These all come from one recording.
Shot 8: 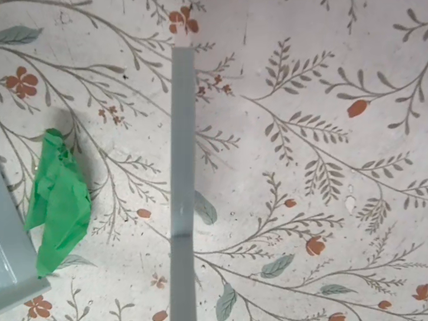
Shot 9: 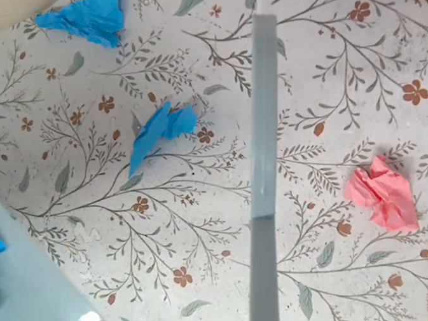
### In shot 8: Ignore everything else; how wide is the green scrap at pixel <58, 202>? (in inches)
1.3

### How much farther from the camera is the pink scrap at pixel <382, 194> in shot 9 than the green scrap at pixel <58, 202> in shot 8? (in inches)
4.5

